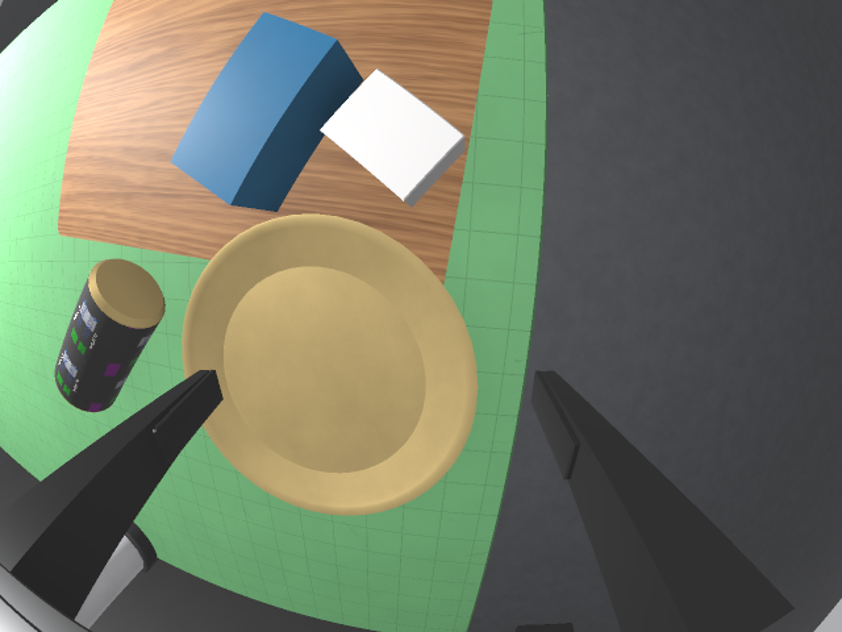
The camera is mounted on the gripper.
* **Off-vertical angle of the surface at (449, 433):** 67 deg
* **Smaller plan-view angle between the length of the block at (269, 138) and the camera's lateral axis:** 56 deg
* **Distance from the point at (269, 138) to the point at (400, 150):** 67 mm
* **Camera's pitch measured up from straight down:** 12 deg
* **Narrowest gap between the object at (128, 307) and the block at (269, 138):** 98 mm
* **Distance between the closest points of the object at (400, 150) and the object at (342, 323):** 20 mm
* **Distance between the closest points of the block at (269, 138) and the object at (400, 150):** 11 mm
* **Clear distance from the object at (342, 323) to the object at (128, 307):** 20 mm
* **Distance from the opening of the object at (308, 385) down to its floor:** 11 mm
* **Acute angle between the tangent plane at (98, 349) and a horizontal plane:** 35 deg
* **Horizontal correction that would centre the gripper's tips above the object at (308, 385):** 75 mm
